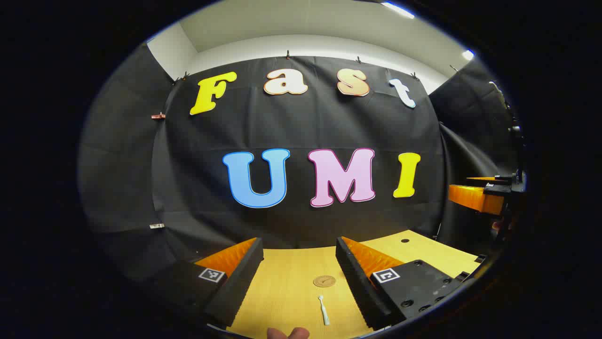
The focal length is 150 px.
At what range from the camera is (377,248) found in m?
0.674

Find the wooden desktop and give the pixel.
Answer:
[286,301]

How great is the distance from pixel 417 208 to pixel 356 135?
695mm

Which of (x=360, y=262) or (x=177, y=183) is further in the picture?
(x=177, y=183)

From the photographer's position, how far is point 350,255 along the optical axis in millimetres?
104

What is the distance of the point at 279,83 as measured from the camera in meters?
0.701

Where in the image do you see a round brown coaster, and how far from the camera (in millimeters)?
(323,281), 473 millimeters

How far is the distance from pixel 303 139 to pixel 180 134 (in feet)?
2.430

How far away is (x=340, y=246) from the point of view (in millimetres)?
127

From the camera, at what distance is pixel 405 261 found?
0.469 meters

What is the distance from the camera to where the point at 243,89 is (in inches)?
27.26

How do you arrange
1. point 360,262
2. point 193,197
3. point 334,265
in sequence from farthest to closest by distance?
point 193,197 > point 334,265 > point 360,262

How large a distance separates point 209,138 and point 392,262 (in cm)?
87.5

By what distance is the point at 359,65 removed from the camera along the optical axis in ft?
2.356

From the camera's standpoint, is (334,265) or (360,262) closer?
(360,262)

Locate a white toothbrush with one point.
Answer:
(323, 310)

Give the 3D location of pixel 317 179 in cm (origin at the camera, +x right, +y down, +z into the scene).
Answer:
(8.4, 2.8, 72.5)

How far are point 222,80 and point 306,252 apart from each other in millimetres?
1282

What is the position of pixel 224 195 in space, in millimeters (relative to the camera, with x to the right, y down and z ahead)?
(-393, 127, 703)

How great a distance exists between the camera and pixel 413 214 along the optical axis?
764 millimetres
